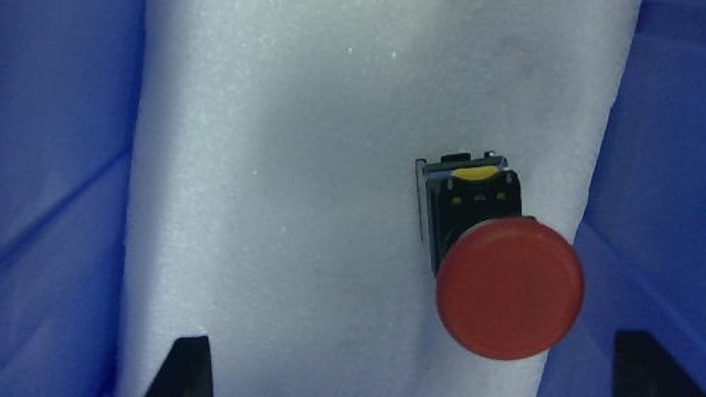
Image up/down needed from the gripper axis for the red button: Up
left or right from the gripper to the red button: Right
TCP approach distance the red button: 0.7 cm
